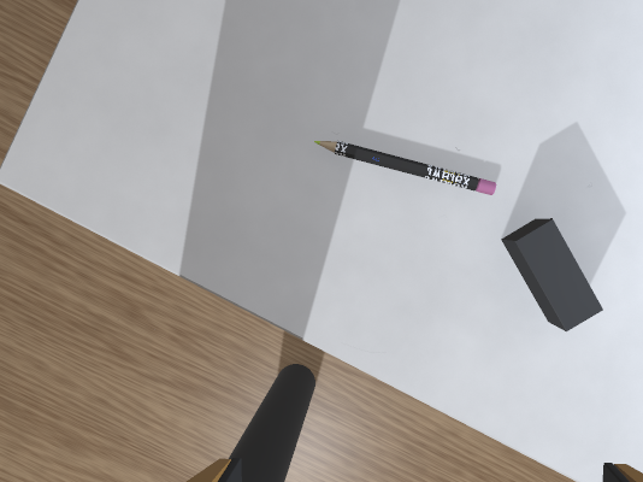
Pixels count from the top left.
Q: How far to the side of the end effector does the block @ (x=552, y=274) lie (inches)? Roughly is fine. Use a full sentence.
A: In the left-right direction, the block @ (x=552, y=274) is displaced from the claw by 4 in right.
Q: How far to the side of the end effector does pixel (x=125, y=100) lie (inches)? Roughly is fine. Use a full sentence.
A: In the left-right direction, pixel (x=125, y=100) is displaced from the claw by 8 in left.
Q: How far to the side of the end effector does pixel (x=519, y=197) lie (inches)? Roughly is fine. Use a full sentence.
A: In the left-right direction, pixel (x=519, y=197) is displaced from the claw by 4 in right.
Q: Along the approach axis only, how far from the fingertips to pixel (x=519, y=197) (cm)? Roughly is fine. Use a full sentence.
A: For the fingertips to be even with pixel (x=519, y=197), the arm must advance 29 cm.
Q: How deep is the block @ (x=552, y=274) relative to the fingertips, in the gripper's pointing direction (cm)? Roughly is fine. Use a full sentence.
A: Only counting the approach direction, the block @ (x=552, y=274) is forward of the fingertip plane by 25 cm.
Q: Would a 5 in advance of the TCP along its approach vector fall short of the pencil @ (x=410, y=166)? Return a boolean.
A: true
